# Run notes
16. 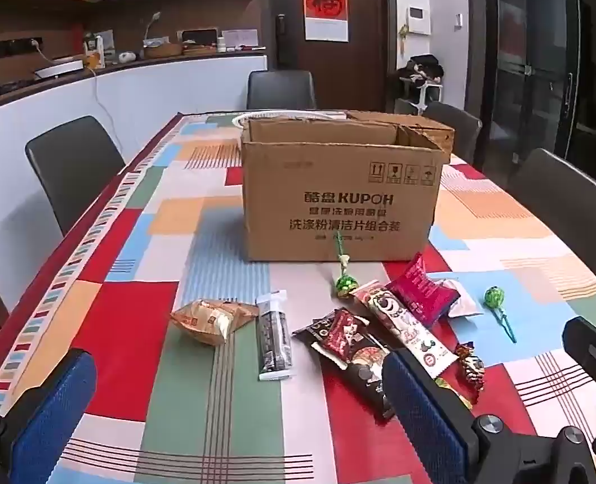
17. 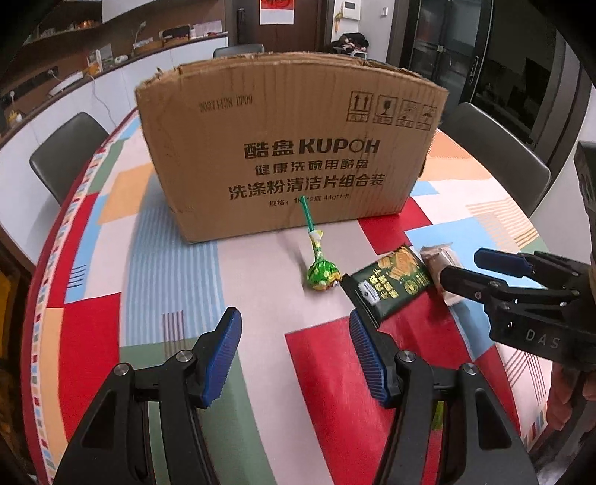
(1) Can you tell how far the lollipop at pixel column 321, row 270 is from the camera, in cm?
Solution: From where the picture was taken, the lollipop at pixel column 321, row 270 is about 17.2cm away.
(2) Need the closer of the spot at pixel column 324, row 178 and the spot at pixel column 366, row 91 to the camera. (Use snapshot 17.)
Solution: When the spot at pixel column 324, row 178 and the spot at pixel column 366, row 91 are compared by distance to the camera, the closer is the spot at pixel column 366, row 91.
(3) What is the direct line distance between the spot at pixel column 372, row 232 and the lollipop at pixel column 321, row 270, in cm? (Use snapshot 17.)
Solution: The spot at pixel column 372, row 232 and the lollipop at pixel column 321, row 270 are 8.7cm apart.
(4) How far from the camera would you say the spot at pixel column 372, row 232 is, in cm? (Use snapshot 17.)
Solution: The camera is separated from the spot at pixel column 372, row 232 by 22.5cm.
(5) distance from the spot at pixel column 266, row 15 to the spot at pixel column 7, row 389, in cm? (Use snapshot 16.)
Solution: Straight-line distance, the spot at pixel column 266, row 15 to the spot at pixel column 7, row 389: 247.7cm.
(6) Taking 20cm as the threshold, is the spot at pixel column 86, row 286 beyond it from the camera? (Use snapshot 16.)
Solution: Yes
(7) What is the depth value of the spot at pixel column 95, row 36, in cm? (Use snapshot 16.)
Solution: The z-distance from the camera to the spot at pixel column 95, row 36 is 184.8cm.
